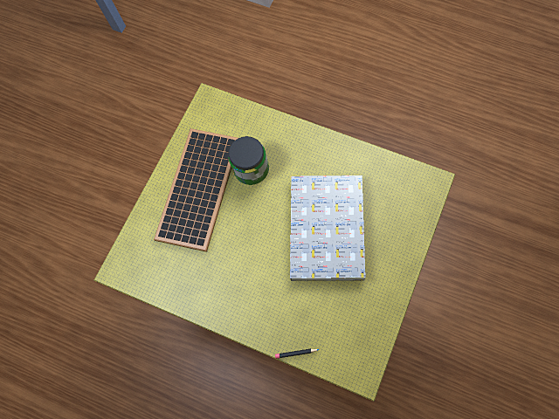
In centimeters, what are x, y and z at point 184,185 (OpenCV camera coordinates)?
(-23.1, -5.9, 135.3)

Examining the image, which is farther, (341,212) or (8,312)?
(8,312)

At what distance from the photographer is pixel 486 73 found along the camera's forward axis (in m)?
2.263

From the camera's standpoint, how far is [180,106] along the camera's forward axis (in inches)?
91.61

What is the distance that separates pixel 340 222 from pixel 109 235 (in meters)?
1.197

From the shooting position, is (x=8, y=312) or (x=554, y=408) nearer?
(x=554, y=408)

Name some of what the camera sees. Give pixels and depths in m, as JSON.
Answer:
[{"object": "pencil", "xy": [294, 353], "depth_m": 1.209}, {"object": "book", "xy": [327, 229], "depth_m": 1.272}, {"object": "keyboard", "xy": [196, 191], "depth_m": 1.345}, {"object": "jar", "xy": [248, 160], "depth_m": 1.267}]

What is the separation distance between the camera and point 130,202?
7.223ft

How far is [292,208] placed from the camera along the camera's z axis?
4.251 feet

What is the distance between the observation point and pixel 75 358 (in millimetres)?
2021

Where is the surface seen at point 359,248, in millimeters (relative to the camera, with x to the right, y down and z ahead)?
(184, 89, 1251)

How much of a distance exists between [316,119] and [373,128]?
9.33 inches

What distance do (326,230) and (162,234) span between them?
15.33 inches

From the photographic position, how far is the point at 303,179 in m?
1.317

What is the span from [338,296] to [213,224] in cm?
34.1

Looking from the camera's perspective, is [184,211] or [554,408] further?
[554,408]

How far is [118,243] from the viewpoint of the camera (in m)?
1.336

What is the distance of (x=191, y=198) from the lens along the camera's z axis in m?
1.341
